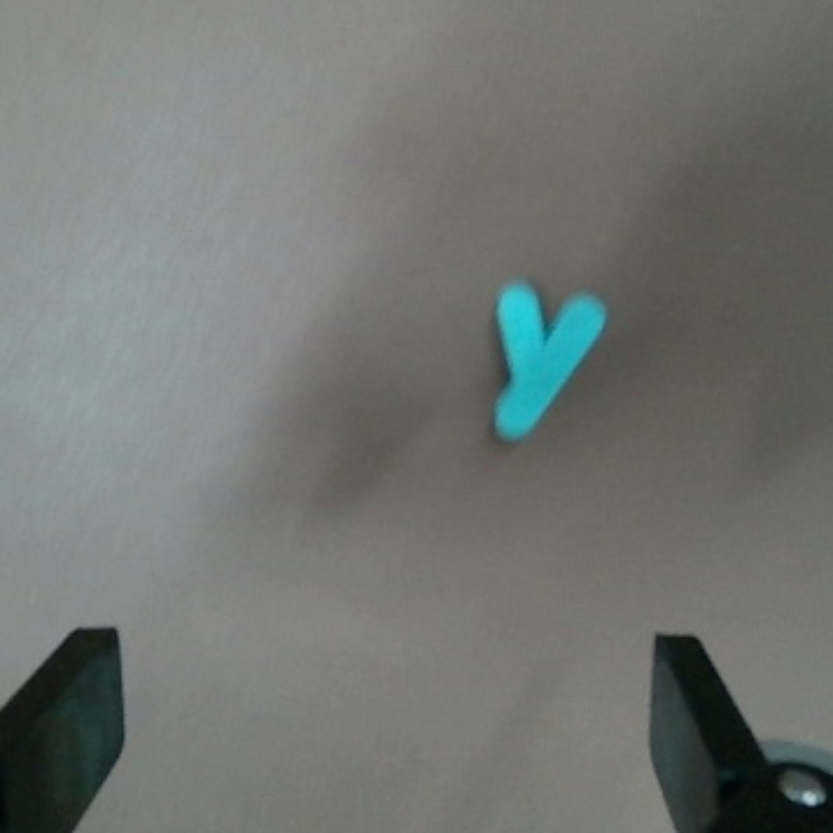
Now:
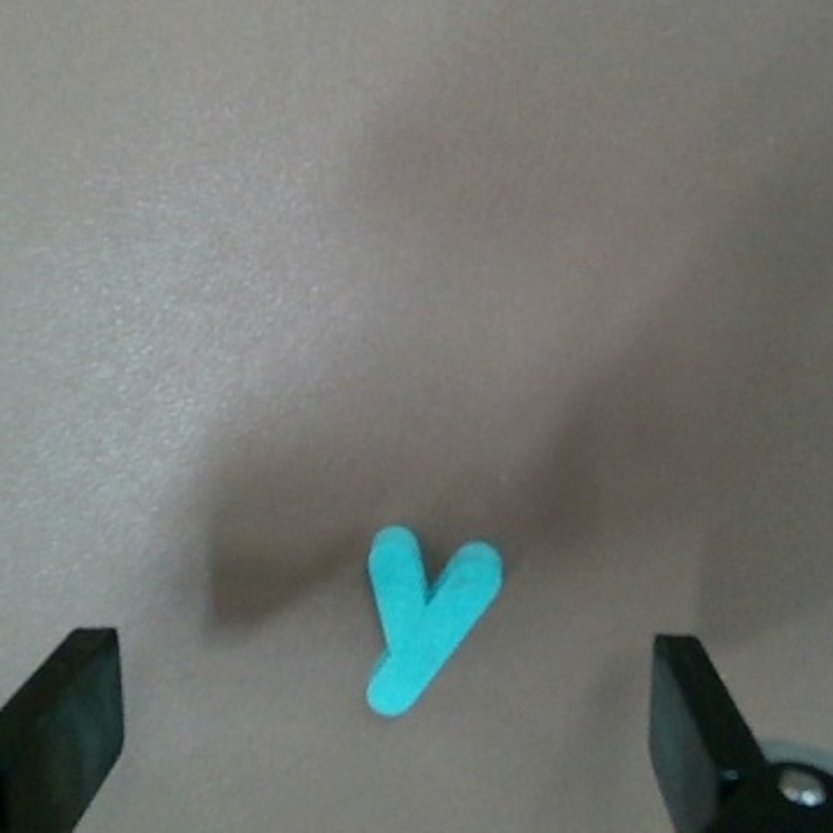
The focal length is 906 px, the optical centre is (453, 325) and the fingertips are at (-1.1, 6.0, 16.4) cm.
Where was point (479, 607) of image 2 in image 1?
[588, 340]
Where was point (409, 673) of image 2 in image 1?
[531, 399]
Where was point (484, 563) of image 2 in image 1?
[590, 306]
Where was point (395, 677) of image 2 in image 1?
[519, 404]
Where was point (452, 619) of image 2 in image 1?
[567, 352]
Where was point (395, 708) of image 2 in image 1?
[520, 428]
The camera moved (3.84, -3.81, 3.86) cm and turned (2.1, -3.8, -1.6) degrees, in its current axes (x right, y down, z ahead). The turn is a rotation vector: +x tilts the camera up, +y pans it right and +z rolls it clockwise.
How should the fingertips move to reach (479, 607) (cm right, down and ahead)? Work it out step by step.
In image 1: (588, 340)
Lens distortion: small
Without the rotation = (588, 340) rotated by (-2.1, 3.8, 1.6) degrees = (649, 378)
Shift in y = 378 − 607 = -229 px
Pixels from centre = 378 − 325 = 53 px
Depth = (focal length × move down − pixels from centre × move ahead) / shift = (906 × (-3.81) − 53 × 3.86) / (-229) = (-3451.86 − 204.58) / (-229) = -3656.44 / (-229) = 16.0 cm
Right of the camera = (x − centre x) × depth / focal length = (479 − 453) × 16.0 / 906 = 0.5 cm
Down from the camera = (y − centre y) × depth / focal length = (607 − 325) × 16.0 / 906 = 5.0 cm
From the fingertips = (right, down, depth) − fingertips = (0.5, 5.0, 16.0) − (-1.1, 6.0, 16.4) = (1.6, -1.0, -0.4) cm
Between the fingers? yes
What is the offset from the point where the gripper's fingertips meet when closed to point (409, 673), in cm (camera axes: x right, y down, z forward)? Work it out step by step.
In image 1: (531, 399)
Lens distortion: small
Without the rotation = (531, 399) rotated by (-2.1, 3.8, 1.6) degrees = (590, 436)
Shift in y = 436 − 673 = -237 px
Pixels from centre = 436 − 325 = 111 px
Depth = (focal length × move down − pixels from centre × move ahead) / shift = (906 × (-3.81) − 111 × 3.86) / (-237) = (-3451.86 − 428.46) / (-237) = -3880.32 / (-237) = 16.4 cm
Right of the camera = (x − centre x) × depth / focal length = (409 − 453) × 16.4 / 906 = -0.8 cm
Down from the camera = (y − centre y) × depth / focal length = (673 − 325) × 16.4 / 906 = 6.3 cm
From the fingertips = (right, down, depth) − fingertips = (-0.8, 6.3, 16.4) − (-1.1, 6.0, 16.4) = (0.3, 0.3, 0.0) cm
Between the fingers? yes
